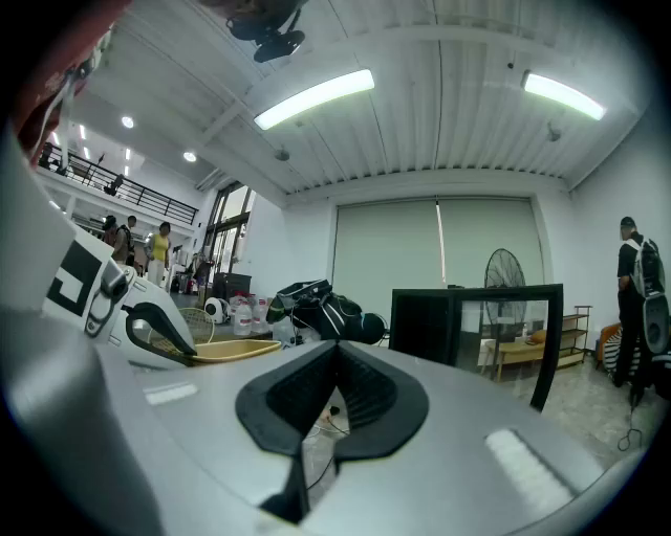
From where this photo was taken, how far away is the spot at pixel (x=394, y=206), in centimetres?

246.9 cm

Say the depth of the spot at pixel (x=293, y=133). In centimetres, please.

163.5 cm

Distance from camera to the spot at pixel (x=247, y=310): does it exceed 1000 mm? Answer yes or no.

yes

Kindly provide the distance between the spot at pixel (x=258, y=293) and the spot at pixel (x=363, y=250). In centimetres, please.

233.9 cm

